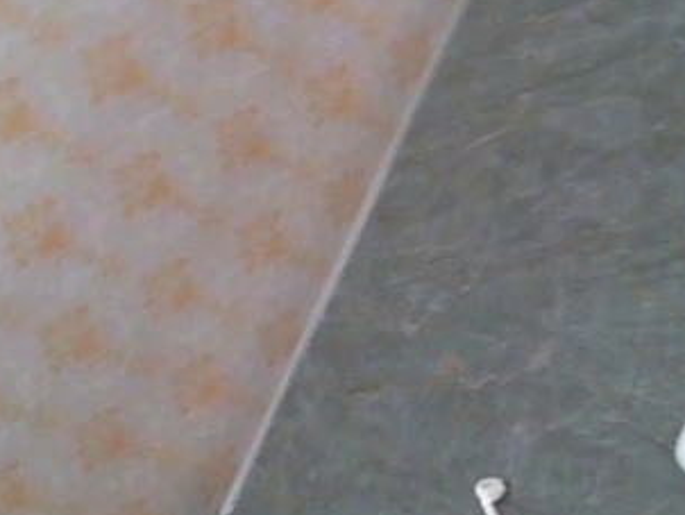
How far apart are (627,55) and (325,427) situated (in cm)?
33.7

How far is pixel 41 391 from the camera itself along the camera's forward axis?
72.2cm

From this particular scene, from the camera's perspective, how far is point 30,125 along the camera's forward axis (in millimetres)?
679

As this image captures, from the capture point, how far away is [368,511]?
597 mm

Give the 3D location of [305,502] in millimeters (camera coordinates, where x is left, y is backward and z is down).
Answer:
(28, -655, 184)

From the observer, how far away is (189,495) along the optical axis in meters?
0.808

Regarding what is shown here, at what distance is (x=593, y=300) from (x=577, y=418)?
2.78 inches

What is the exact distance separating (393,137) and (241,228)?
17.0cm

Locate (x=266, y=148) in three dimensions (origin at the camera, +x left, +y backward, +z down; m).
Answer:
(0.067, -0.780, -0.094)

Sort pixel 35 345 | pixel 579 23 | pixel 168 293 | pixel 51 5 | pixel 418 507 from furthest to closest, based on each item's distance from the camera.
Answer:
pixel 168 293, pixel 35 345, pixel 51 5, pixel 579 23, pixel 418 507

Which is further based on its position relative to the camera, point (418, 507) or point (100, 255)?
point (100, 255)

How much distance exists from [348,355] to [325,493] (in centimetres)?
10.8

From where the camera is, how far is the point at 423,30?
2.735 feet

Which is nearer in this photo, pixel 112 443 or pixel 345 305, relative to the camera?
pixel 345 305

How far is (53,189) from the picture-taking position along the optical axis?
2.283ft

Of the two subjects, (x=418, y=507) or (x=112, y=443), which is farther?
(x=112, y=443)

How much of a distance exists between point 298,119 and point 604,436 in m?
0.423

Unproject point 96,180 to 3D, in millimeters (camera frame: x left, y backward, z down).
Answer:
(198, -712, -62)

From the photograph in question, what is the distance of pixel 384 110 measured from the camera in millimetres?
831

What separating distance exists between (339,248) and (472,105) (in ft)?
0.696

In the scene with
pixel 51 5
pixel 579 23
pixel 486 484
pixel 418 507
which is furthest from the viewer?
pixel 51 5

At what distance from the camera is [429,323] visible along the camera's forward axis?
2.046 ft

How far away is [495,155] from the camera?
638 mm
